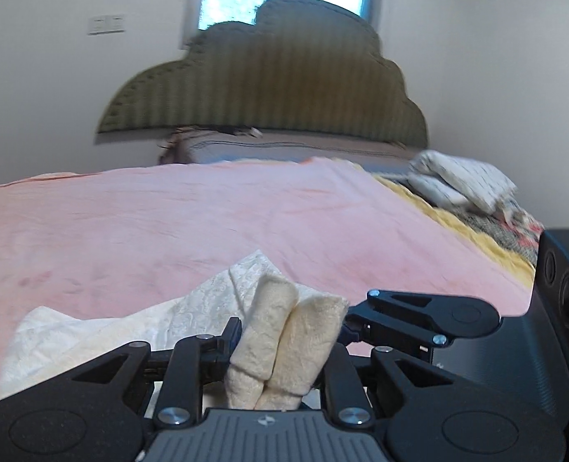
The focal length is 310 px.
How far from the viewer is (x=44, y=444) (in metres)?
0.04

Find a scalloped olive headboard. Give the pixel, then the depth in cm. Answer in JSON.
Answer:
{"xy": [265, 69], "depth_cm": 140.3}

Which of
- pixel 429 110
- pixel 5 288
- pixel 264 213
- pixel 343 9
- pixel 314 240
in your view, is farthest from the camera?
pixel 429 110

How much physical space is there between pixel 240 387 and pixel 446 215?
2.708 feet

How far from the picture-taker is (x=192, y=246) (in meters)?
0.43

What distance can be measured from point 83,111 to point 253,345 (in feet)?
4.97

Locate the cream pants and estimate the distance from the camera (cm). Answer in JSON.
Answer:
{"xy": [289, 332], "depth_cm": 9.5}

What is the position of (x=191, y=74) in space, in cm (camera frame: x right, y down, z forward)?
(-42.0, -74.2, 126.5)

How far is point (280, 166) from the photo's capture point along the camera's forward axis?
0.82 m

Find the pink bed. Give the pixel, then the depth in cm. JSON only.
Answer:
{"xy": [144, 225], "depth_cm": 46.1}

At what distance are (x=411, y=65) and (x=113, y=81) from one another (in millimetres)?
1827

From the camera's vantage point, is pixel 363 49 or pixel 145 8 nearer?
pixel 145 8

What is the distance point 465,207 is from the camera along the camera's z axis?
2.954 feet

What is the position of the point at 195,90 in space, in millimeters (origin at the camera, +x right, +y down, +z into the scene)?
(-406, -671, 1311)

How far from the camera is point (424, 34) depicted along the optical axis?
169.3 cm

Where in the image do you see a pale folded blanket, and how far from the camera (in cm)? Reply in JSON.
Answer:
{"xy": [458, 185], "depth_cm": 92.3}

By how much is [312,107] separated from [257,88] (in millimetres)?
347

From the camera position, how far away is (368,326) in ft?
0.48

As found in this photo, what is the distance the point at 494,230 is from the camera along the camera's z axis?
0.81 meters

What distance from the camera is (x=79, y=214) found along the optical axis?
45.7 cm

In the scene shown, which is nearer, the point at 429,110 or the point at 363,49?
the point at 363,49
